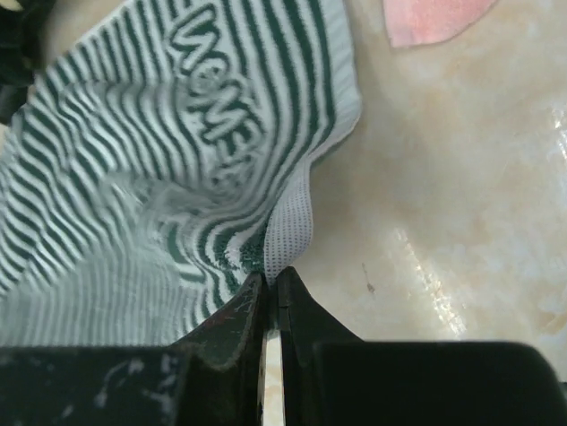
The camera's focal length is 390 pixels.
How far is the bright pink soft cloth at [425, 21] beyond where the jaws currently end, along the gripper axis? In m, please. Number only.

0.143

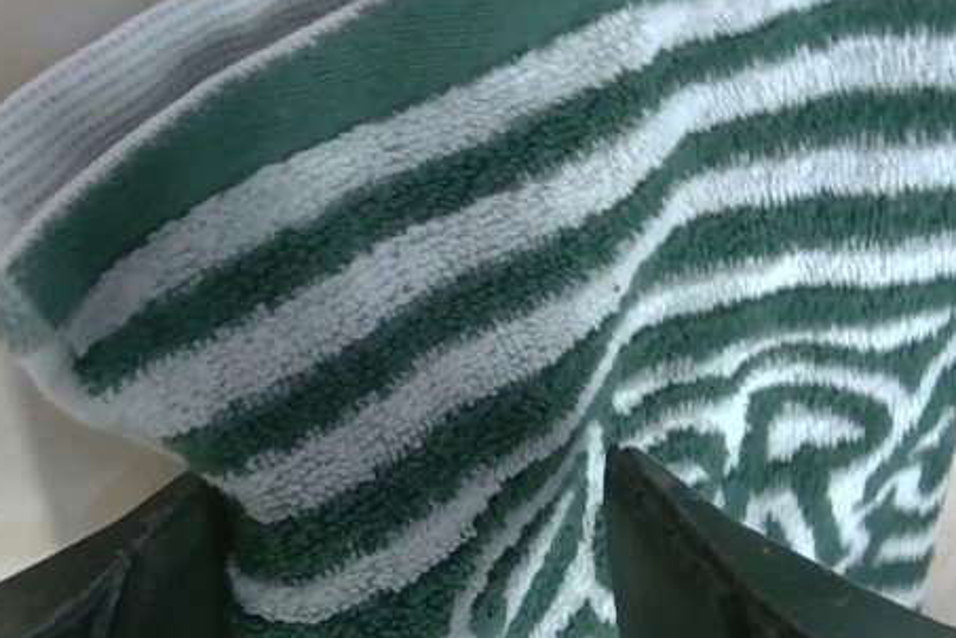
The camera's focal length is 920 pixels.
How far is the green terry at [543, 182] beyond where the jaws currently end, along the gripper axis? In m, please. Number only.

0.019

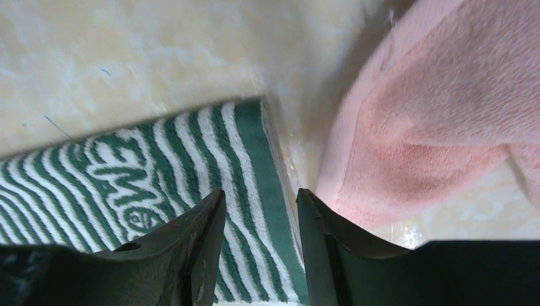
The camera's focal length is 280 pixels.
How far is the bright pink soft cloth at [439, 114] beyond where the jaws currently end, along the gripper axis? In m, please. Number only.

0.012

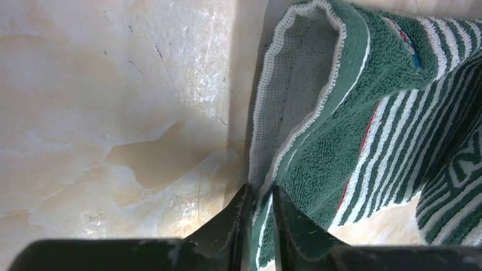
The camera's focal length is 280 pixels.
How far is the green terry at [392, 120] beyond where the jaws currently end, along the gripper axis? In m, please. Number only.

0.056

